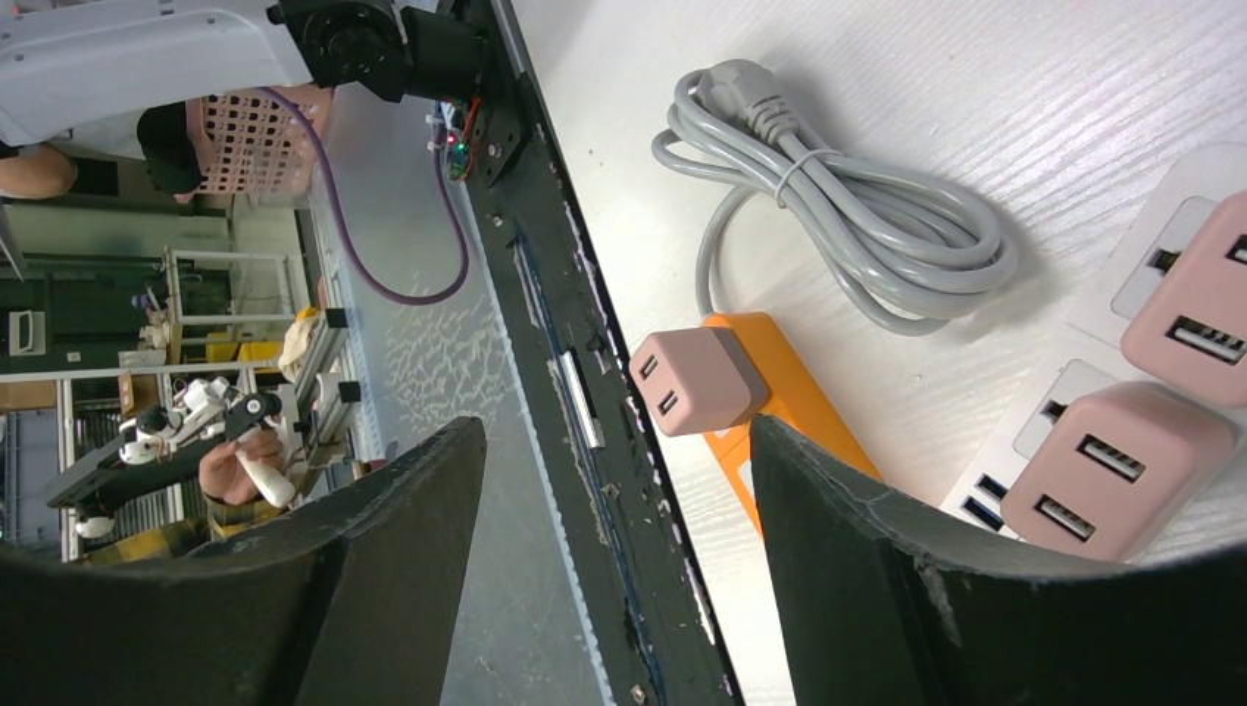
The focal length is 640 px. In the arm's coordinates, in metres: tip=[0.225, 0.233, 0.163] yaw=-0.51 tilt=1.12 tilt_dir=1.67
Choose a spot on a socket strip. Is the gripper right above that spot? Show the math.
Socket strip: at (1084, 366)
Where the gripper would land: (923, 383)
Gap right in the picture ≈ 0.061 m
Gap up in the picture ≈ 0.011 m
Picture right, in the arm's axes = (cos(yaw), sin(yaw)) = (cos(-0.51), sin(-0.51)) = (0.873, -0.488)
Picture up, in the arm's axes = (-sin(yaw), cos(yaw)) = (0.488, 0.873)
Move = gap right · picture right + gap up · picture up = 0.061 · (0.873, -0.488) + 0.011 · (0.488, 0.873) = (0.059, -0.020) m
Goal = tip + move = (0.225, 0.233) + (0.059, -0.020) = (0.284, 0.213) m
Length of the move = √(0.059² + (-0.020)²) = 0.062 m
Lined up (within 0.02 m)? 0.062 ≥ 0.02, so no
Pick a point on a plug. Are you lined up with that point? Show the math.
Plug: at (1135, 447)
Where the gripper would land: (923, 383)
Gap right in the picture ≈ 0.083 m
Gap up in the picture ≈ -0.003 m
Picture right, in the arm's axes = (cos(yaw), sin(yaw)) = (cos(-0.51), sin(-0.51)) = (0.873, -0.488)
Picture up, in the arm's axes = (-sin(yaw), cos(yaw)) = (0.488, 0.873)
Move = gap right · picture right + gap up · picture up = 0.083 · (0.873, -0.488) + (-0.003) · (0.488, 0.873) = (0.071, -0.043) m
Goal = tip + move = (0.225, 0.233) + (0.071, -0.043) = (0.296, 0.190) m
Length of the move = √(0.071² + (-0.043)²) = 0.083 m
Lined up (within 0.02 m)? 0.083 ≥ 0.02, so no
